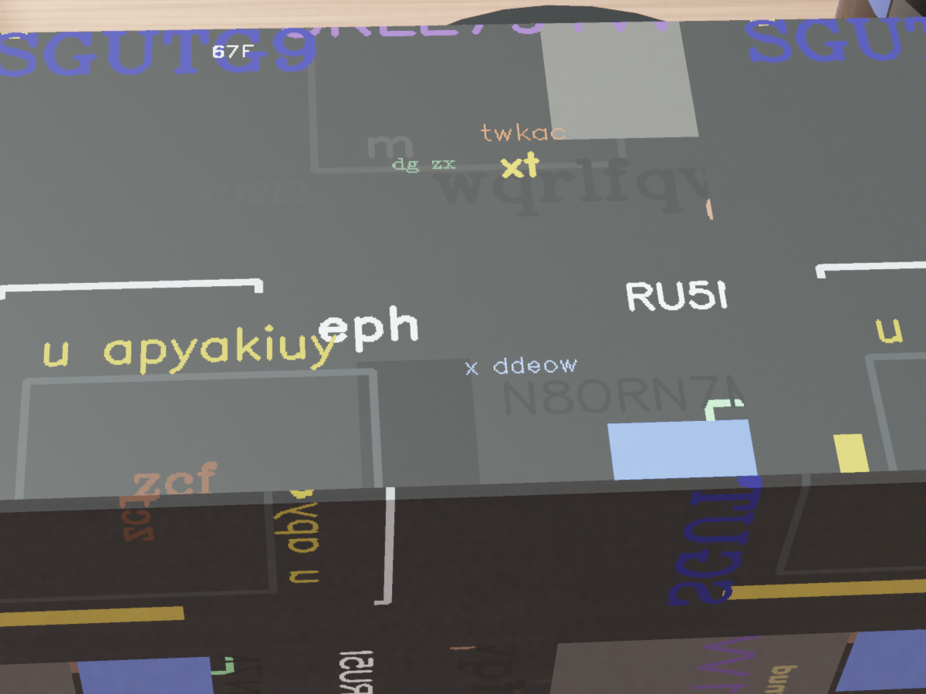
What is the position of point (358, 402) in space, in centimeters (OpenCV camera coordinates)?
(-0.9, 0.5, 19.7)

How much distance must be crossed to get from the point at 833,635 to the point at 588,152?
5.4 centimetres

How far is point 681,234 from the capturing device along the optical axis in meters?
0.21

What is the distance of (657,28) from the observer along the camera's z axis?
22.7 centimetres

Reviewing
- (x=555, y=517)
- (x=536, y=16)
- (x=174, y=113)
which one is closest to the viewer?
(x=555, y=517)

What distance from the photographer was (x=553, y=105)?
219mm

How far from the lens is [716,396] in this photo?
0.20 m

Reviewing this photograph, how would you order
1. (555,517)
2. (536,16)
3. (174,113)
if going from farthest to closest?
(536,16), (174,113), (555,517)

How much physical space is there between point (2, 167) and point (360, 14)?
31.7 centimetres

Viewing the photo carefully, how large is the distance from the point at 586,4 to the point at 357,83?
314 mm

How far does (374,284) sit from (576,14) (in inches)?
10.33

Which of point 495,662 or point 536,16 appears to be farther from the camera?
point 536,16

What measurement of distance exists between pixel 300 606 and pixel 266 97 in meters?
0.05

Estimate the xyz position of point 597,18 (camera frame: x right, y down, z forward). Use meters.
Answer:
(0.028, -0.069, 0.457)

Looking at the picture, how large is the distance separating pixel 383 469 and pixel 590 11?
0.917 feet

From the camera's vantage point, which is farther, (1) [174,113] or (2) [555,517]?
(1) [174,113]

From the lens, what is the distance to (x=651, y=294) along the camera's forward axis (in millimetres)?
206

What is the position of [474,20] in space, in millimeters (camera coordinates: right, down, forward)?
(2, -69, 455)

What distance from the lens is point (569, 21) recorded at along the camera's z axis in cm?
45.6

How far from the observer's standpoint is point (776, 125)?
0.22 meters

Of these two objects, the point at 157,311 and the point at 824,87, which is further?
the point at 824,87

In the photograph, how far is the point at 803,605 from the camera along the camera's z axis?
0.697 feet

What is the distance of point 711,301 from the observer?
205 mm
